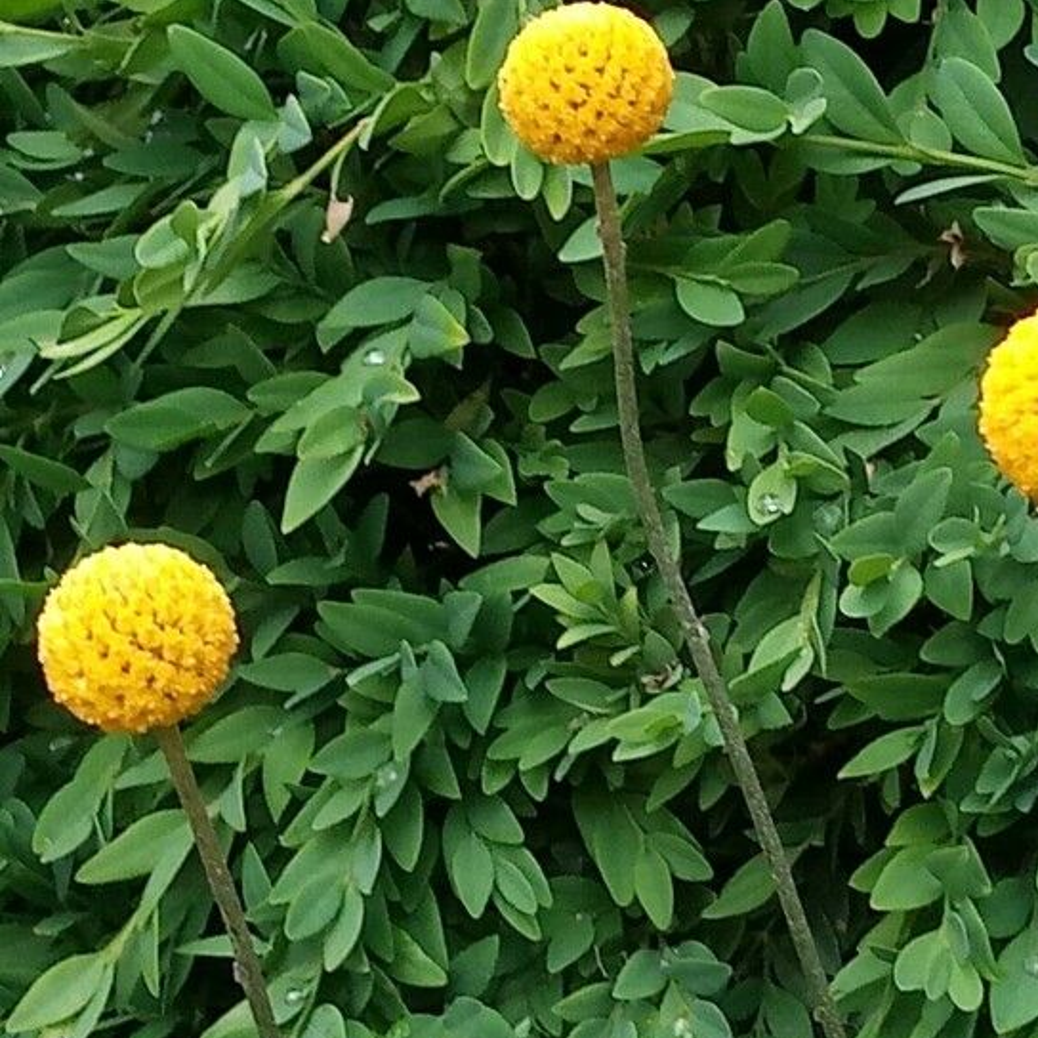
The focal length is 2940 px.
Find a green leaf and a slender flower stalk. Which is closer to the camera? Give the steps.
Green leaf: pixel (176, 418), depth ≈ 55.2 cm
Slender flower stalk: pixel (590, 126), depth ≈ 42.8 cm
Comparison: 42.8 < 55.2
Closer: slender flower stalk
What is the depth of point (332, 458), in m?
0.54
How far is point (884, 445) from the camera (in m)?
0.54
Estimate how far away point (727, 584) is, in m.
0.57
